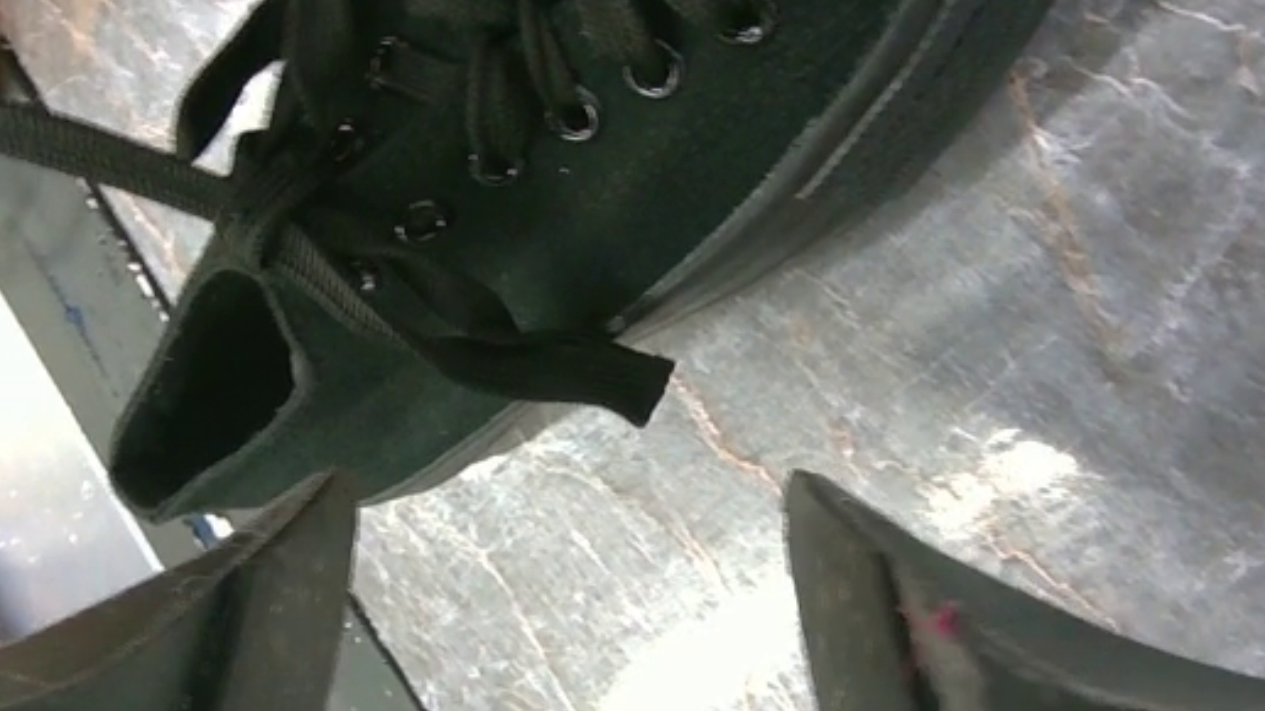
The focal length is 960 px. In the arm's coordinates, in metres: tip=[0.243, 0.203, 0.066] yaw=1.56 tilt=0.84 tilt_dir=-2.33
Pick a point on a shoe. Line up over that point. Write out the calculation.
Shoe: at (670, 18)
Going straight down, the gripper lands at: (752, 394)
Error right in the image ≈ 0.007 m, ignoring height (the point only appears left of the landing spot because of the viewpoint)
Error up in the image ≈ 0.070 m
Image right, in the arm's axes = (cos(yaw), sin(yaw)) = (cos(1.56), sin(1.56)) = (0.011, 1.000)
Image up, in the arm's axes = (-sin(yaw), cos(yaw)) = (-1.000, 0.011)
Move = error right * image right + error up * image up = 0.007 * (0.011, 1.000) + 0.070 * (-1.000, 0.011) = (-0.070, 0.008) m
Target = tip + move = (0.243, 0.203) + (-0.070, 0.008) = (0.173, 0.211) m
Distance to move = sqrt((-0.070)^2 + 0.008^2) = 0.070 m
Lined up already (within 0.02 m)? 0.070 >= 0.02, so no
